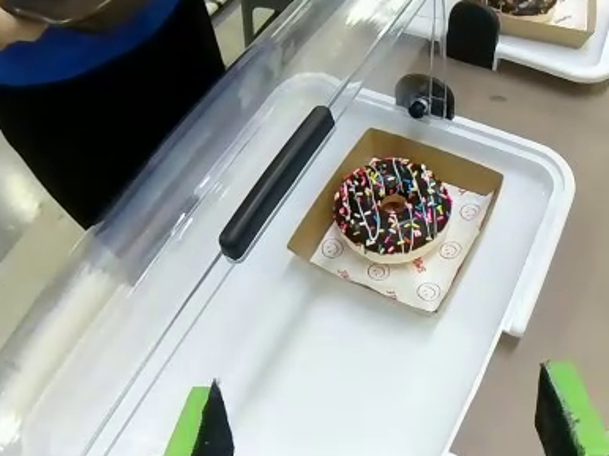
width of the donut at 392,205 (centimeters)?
Approximately 9.2 cm
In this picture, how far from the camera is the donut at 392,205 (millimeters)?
Approximately 448 mm
